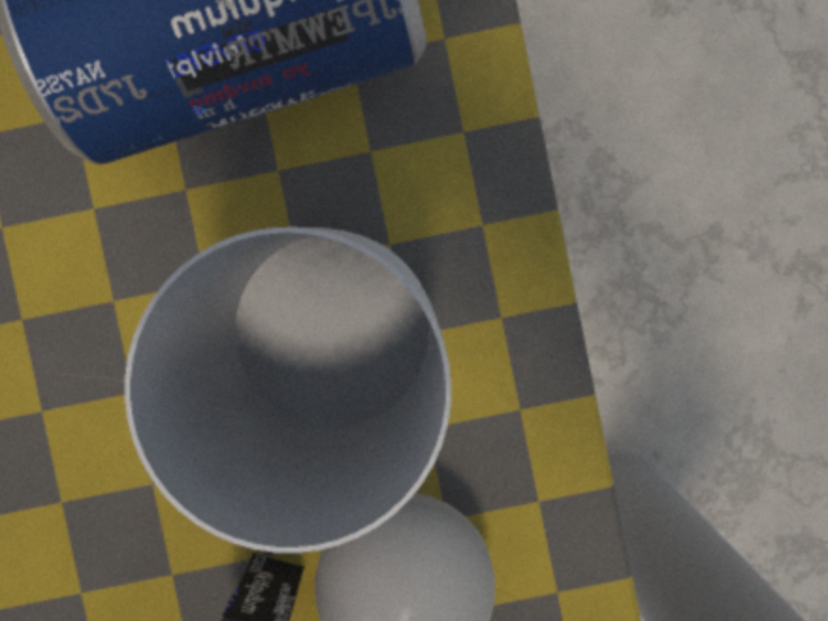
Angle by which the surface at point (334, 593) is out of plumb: 39 deg
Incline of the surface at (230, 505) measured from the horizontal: 90 deg
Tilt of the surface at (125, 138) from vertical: 20 deg
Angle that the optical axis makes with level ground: 85 deg
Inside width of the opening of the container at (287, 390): 6.9 centimeters
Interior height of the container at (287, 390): 11.4 centimeters
